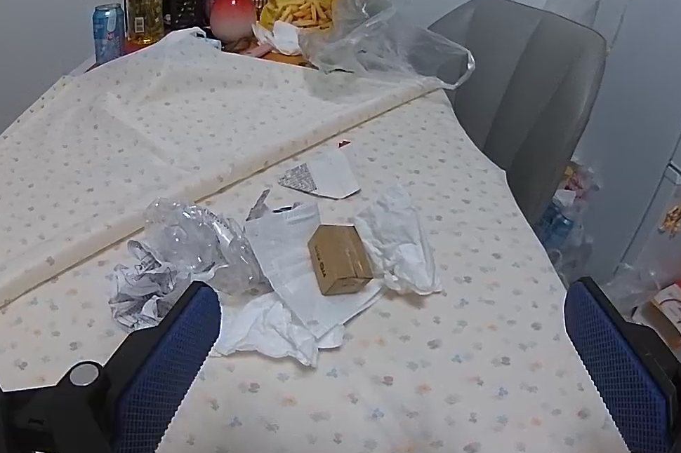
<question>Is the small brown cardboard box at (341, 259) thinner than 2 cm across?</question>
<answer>no</answer>
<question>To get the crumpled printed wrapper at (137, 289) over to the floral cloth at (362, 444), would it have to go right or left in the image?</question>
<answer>right</answer>
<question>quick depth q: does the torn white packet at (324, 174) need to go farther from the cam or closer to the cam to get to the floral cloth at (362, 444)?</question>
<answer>closer</answer>
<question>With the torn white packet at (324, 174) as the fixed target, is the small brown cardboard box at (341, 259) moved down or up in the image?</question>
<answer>up</answer>
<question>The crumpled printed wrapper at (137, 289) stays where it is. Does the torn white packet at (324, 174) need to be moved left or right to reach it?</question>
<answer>left</answer>
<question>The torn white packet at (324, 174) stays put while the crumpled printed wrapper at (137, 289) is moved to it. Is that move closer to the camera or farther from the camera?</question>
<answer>farther</answer>
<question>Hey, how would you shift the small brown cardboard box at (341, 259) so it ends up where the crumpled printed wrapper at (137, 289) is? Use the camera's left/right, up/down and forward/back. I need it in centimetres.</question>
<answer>left by 12.6 cm, down by 1.2 cm, back by 6.8 cm</answer>
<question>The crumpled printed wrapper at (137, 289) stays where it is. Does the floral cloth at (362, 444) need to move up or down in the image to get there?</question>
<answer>up</answer>
